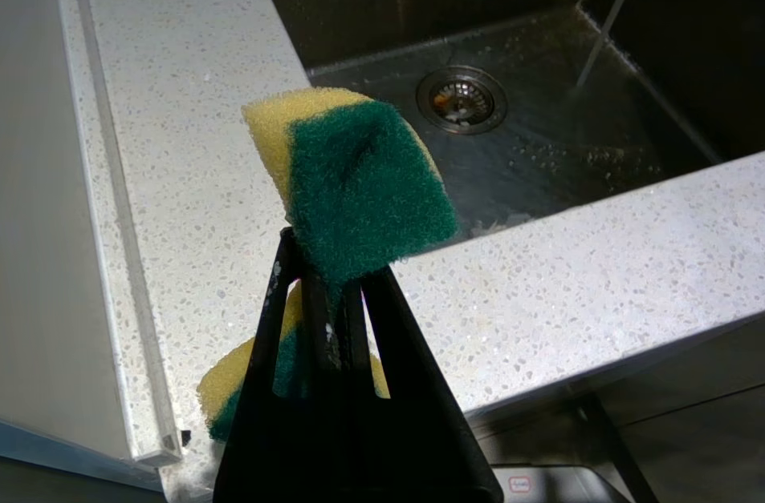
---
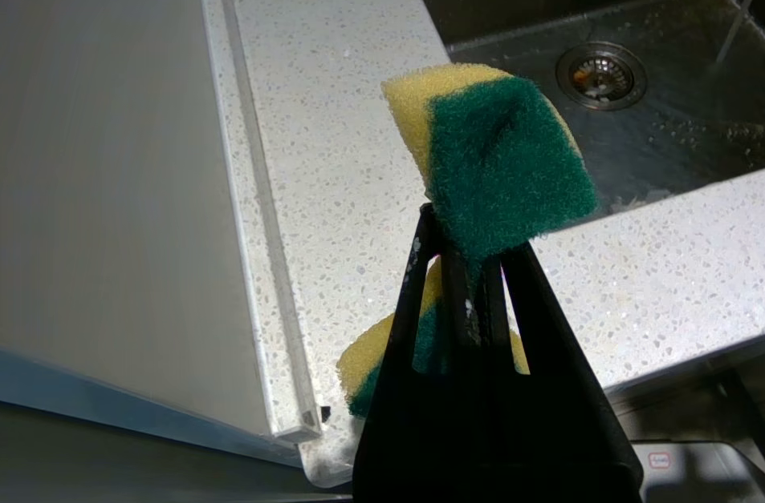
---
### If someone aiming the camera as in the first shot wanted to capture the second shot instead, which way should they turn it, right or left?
Left.

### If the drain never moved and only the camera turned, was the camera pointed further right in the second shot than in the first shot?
No.

